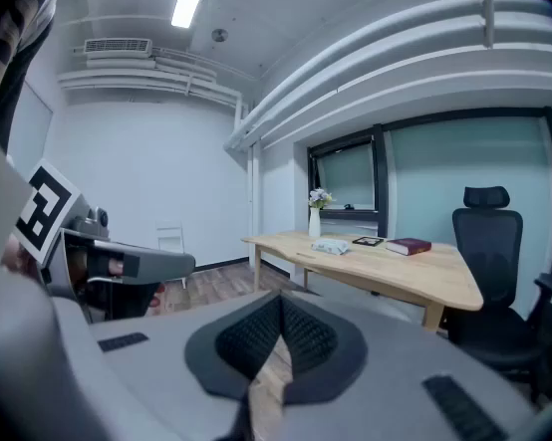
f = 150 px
Prompt: camera-to-point at 300,196 minus camera-to-point at 350,283? [meters]
Response: 1.3m

Prompt: How far does the point at 327,177 lie from the point of view of this shot? [meters]
Response: 1.9m

Prompt: How far back from the lens is the point at 298,212? [meters]
Response: 1.8m

Prompt: Tell me the distance from the viewpoint to the point at 395,192. [meters]
Response: 1.2m

